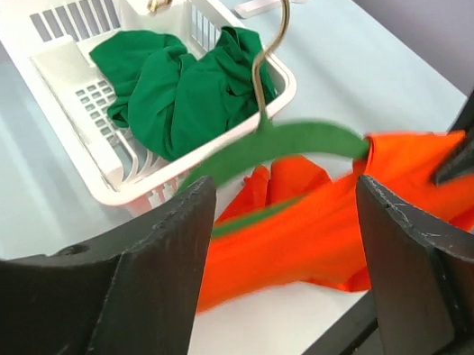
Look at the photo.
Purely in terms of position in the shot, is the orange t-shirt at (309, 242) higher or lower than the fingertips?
Lower
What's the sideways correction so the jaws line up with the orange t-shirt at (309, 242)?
Right 15 mm
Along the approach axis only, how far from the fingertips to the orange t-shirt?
~17 mm
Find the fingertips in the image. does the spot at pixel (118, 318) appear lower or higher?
Lower
